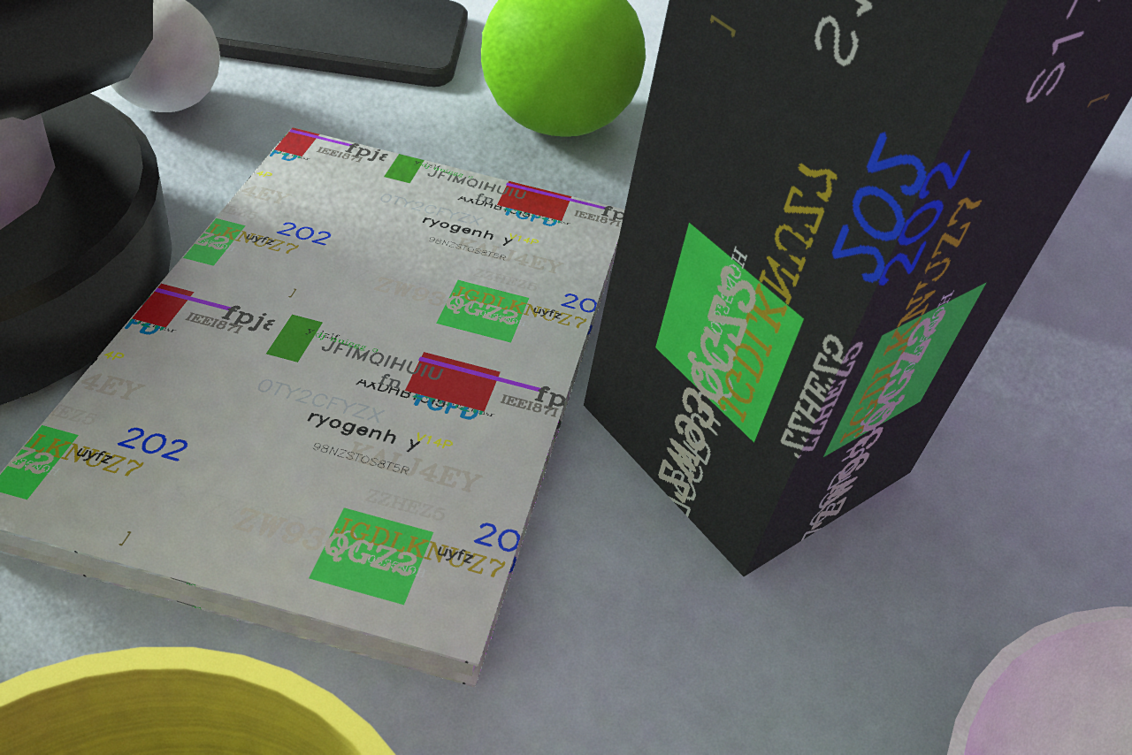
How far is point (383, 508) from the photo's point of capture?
25.5 cm

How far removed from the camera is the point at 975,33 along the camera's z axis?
0.161 m

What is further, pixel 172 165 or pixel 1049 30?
pixel 172 165

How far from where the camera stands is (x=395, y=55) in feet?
1.379

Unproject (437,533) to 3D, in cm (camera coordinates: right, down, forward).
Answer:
(-3.2, 3.9, 25.2)

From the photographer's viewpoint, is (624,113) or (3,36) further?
(624,113)

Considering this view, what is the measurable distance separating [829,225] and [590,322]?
0.124m

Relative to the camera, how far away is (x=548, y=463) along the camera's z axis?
0.940 ft

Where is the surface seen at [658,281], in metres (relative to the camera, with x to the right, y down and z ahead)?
(0.023, -0.024, 0.252)

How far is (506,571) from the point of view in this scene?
246 millimetres

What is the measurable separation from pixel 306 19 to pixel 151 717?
0.363 metres

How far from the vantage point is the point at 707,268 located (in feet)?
0.770

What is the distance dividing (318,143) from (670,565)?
202mm

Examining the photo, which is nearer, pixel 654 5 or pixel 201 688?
pixel 201 688

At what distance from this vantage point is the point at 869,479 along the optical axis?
28.0cm

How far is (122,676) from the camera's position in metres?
0.124

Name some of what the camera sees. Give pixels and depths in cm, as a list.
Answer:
- book [330, 407]: 27.6 cm
- phone [344, 35]: 42.6 cm
